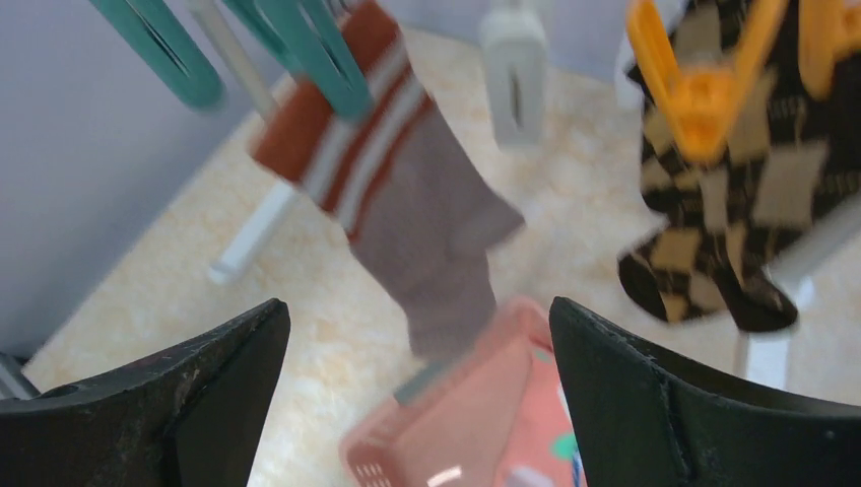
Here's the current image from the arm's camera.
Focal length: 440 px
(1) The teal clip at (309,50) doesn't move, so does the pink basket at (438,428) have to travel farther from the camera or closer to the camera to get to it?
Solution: closer
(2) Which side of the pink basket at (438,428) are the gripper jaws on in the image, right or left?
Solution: left
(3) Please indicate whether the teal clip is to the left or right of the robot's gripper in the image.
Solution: left
